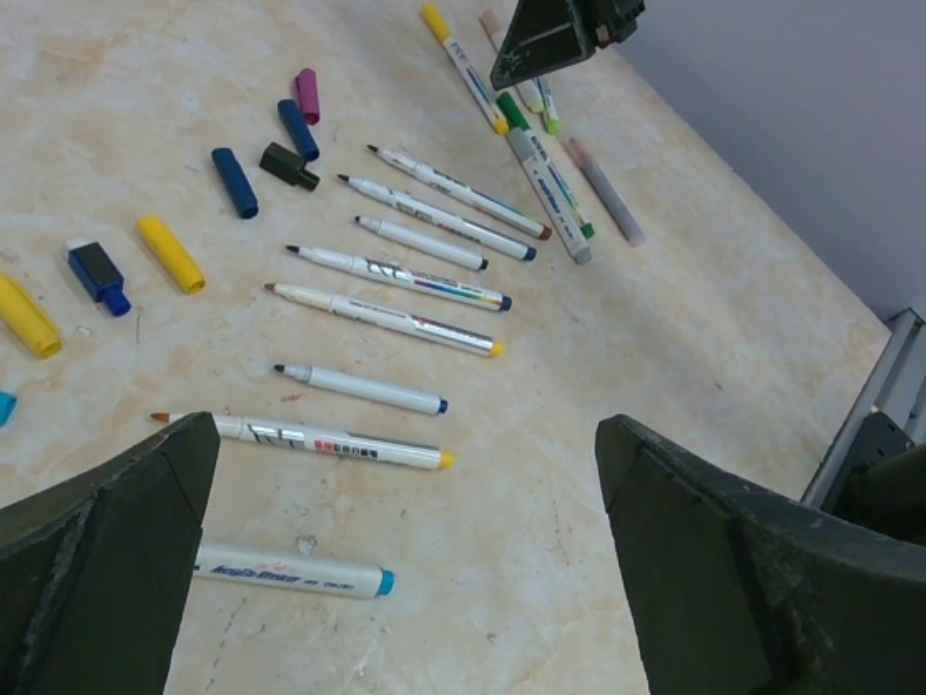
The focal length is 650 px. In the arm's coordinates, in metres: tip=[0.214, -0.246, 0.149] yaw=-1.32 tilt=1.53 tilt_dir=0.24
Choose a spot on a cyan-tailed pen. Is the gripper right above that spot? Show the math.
Cyan-tailed pen: pixel (293, 571)
Where the gripper would land: (268, 597)
Offset right in the image: about 0.006 m
Offset up in the image: about 0.008 m
Image right, in the arm's axes = (cos(yaw), sin(yaw)) = (cos(-1.32), sin(-1.32)) = (0.248, -0.969)
Image up, in the arm's axes = (-sin(yaw), cos(yaw)) = (0.969, 0.248)
Move = offset right * image right + offset up * image up = 0.006 * (0.248, -0.969) + 0.008 * (0.969, 0.248) = (0.009, -0.004) m
Target = tip + move = (0.214, -0.246) + (0.009, -0.004) = (0.223, -0.250) m
Distance to move = sqrt(0.009^2 + (-0.004)^2) = 0.010 m
Lined up (within 0.02 m)? 0.010 < 0.02, so yes
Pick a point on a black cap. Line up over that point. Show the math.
Black cap: pixel (288, 165)
Where the gripper would land: (268, 597)
Offset right in the image: about -0.027 m, after correcting for the viewing angle (in raw pixels, the point is right of the landing spot)
Offset up in the image: about 0.226 m
Image right, in the arm's axes = (cos(yaw), sin(yaw)) = (cos(-1.32), sin(-1.32)) = (0.248, -0.969)
Image up, in the arm's axes = (-sin(yaw), cos(yaw)) = (0.969, 0.248)
Move = offset right * image right + offset up * image up = -0.027 * (0.248, -0.969) + 0.226 * (0.969, 0.248) = (0.212, 0.082) m
Target = tip + move = (0.214, -0.246) + (0.212, 0.082) = (0.426, -0.164) m
Distance to move = sqrt(0.212^2 + 0.082^2) = 0.227 m
Lined up already (within 0.02 m)? 0.227 >= 0.02, so no
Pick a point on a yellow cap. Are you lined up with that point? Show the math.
Yellow cap: pixel (17, 311)
Where the gripper would land: (268, 597)
Offset right in the image: about -0.119 m
Offset up in the image: about 0.090 m
Image right, in the arm's axes = (cos(yaw), sin(yaw)) = (cos(-1.32), sin(-1.32)) = (0.248, -0.969)
Image up, in the arm's axes = (-sin(yaw), cos(yaw)) = (0.969, 0.248)
Move = offset right * image right + offset up * image up = -0.119 * (0.248, -0.969) + 0.090 * (0.969, 0.248) = (0.058, 0.138) m
Target = tip + move = (0.214, -0.246) + (0.058, 0.138) = (0.272, -0.108) m
Distance to move = sqrt(0.058^2 + 0.138^2) = 0.150 m
Lined up (within 0.02 m)? 0.150 >= 0.02, so no
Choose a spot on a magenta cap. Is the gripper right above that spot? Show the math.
Magenta cap: pixel (308, 93)
Where the gripper would land: (268, 597)
Offset right in the image: about -0.024 m, after correcting for the viewing angle (in raw pixels, the point is right of the landing spot)
Offset up in the image: about 0.298 m
Image right, in the arm's axes = (cos(yaw), sin(yaw)) = (cos(-1.32), sin(-1.32)) = (0.248, -0.969)
Image up, in the arm's axes = (-sin(yaw), cos(yaw)) = (0.969, 0.248)
Move = offset right * image right + offset up * image up = -0.024 * (0.248, -0.969) + 0.298 * (0.969, 0.248) = (0.283, 0.097) m
Target = tip + move = (0.214, -0.246) + (0.283, 0.097) = (0.497, -0.149) m
Distance to move = sqrt(0.283^2 + 0.097^2) = 0.299 m
Lined up (within 0.02 m)? 0.299 >= 0.02, so no
